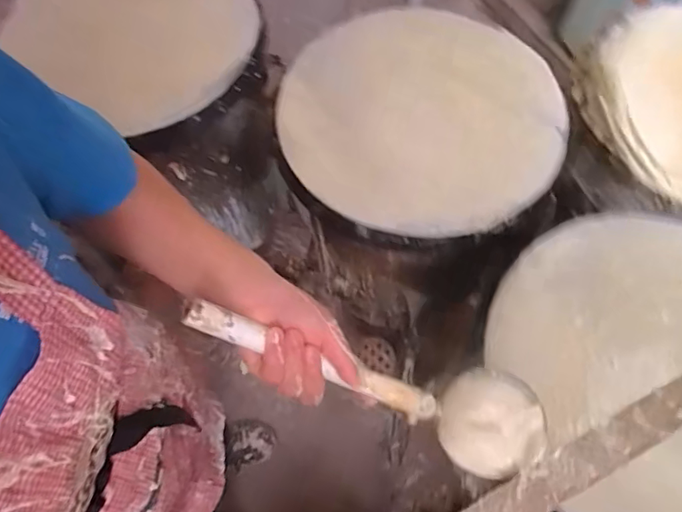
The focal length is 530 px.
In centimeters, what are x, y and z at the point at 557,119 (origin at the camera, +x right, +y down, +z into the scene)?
(29.3, -18.4, 71.1)

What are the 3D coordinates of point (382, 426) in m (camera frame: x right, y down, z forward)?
(0.102, 0.421, 1.298)

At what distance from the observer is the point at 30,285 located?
27.6 centimetres

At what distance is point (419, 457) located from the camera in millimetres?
1267

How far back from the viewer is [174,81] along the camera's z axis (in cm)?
92.7

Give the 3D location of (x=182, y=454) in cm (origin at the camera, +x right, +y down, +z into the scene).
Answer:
(-17.6, 22.0, 58.2)

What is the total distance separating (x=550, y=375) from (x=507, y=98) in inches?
14.69

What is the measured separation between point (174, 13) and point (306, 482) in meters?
1.035

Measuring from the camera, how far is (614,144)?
2.444ft

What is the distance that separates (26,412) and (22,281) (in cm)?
7.2

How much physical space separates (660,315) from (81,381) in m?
0.566

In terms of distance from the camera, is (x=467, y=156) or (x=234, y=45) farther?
(x=234, y=45)

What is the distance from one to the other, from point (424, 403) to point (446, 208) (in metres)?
0.276

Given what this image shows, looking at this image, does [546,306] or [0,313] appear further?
[546,306]

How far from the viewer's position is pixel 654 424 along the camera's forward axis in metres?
0.329

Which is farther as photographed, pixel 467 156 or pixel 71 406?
pixel 467 156

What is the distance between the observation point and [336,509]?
1224 millimetres

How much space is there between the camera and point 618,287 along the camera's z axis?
1.907 ft

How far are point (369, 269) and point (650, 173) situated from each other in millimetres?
417

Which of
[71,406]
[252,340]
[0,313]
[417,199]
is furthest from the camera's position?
[417,199]

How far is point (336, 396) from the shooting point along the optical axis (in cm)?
130.5

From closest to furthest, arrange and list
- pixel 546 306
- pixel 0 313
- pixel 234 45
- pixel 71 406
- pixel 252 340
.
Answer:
pixel 0 313 < pixel 71 406 < pixel 252 340 < pixel 546 306 < pixel 234 45

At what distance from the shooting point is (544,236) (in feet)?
2.072
